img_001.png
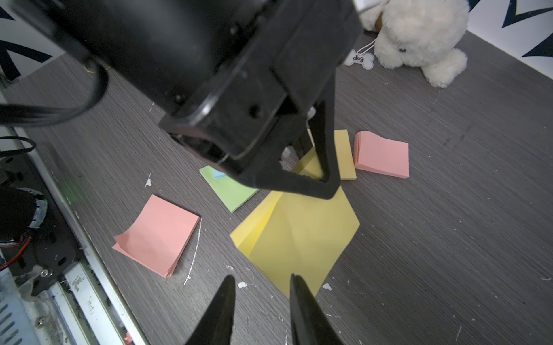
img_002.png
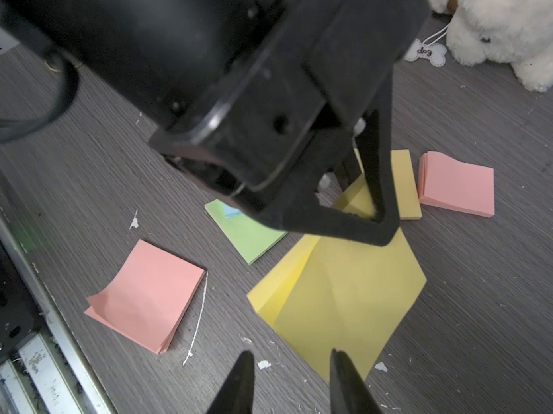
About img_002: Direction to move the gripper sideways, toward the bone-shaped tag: right.
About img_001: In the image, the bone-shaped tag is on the right.
